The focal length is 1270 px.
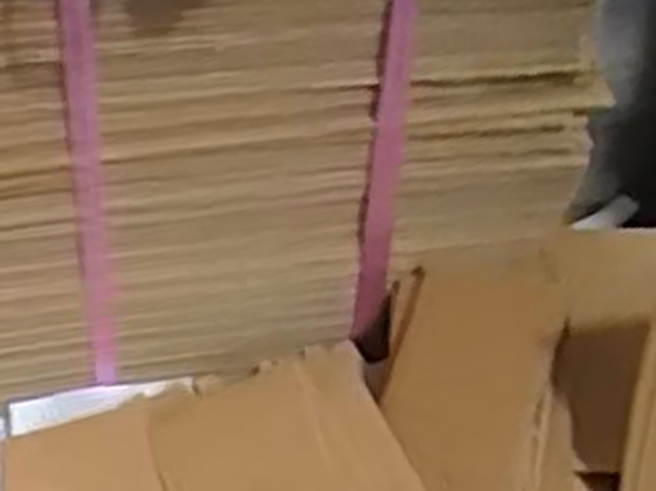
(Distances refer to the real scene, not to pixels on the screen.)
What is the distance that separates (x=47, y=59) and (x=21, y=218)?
8.4cm

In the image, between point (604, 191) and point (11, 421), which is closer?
point (11, 421)

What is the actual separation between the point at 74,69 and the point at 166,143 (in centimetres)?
5.3

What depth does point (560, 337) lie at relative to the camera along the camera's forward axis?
22.26 inches

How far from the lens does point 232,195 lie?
580 millimetres

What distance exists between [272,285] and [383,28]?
0.161 meters

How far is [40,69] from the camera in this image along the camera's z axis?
20.18 inches

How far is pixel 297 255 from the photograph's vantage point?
62.0cm

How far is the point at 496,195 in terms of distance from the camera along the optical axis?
2.023 feet

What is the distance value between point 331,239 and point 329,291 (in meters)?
0.037

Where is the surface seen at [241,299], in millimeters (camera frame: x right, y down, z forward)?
(-44, 27, 637)

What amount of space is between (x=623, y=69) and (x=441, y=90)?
0.170 m

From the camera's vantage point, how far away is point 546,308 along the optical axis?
565mm

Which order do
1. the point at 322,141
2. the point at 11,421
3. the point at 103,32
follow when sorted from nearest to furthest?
the point at 103,32 → the point at 322,141 → the point at 11,421

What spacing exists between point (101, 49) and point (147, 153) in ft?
0.181

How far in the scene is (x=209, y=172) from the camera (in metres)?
0.564

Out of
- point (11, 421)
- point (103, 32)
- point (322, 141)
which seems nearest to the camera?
point (103, 32)

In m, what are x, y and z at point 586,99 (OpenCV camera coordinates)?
(0.115, -0.065, 0.579)

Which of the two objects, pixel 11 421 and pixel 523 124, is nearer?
pixel 523 124

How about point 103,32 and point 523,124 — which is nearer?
point 103,32

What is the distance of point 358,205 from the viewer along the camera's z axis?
60.4 centimetres

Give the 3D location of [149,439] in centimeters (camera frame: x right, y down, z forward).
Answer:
(-8.9, 9.6, 62.4)

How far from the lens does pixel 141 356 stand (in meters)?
0.652
